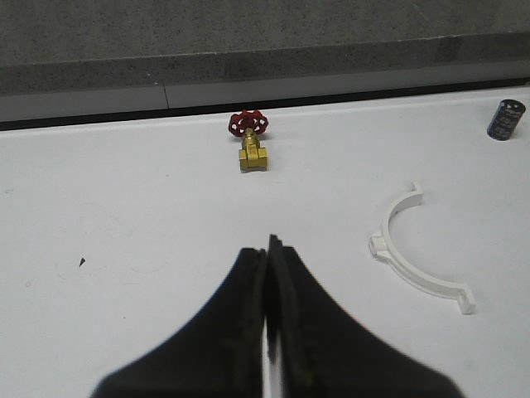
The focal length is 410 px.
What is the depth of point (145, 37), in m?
0.534
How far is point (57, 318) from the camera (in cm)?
37.2
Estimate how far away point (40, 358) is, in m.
0.348
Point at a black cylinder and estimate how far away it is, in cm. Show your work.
Position in the image: (510, 109)
Edges: (496, 138), (515, 101)
Span in pixels = √((515 − 496)² + (138 − 101)²) = 42 px
Actual span ≈ 5.1 cm
Depth = focal length × actual span ÷ span in pixels = 410 × 5.1 ÷ 42 = 49.8 cm
